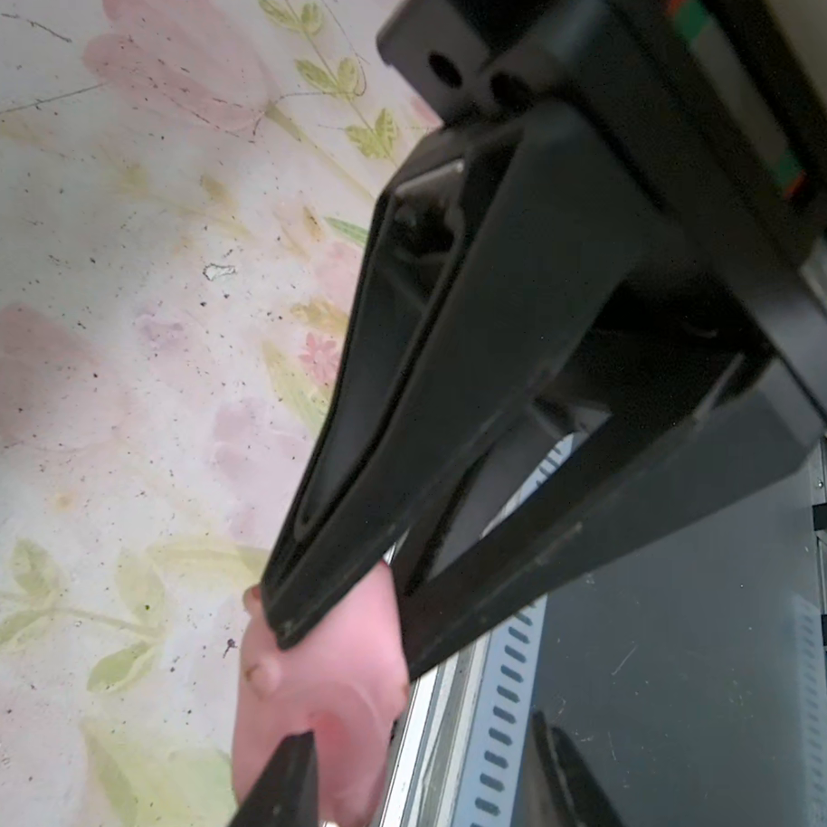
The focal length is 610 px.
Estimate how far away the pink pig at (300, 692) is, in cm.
9.8
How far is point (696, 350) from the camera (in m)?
0.096
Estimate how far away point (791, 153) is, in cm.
8.1
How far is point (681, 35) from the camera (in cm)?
7.2
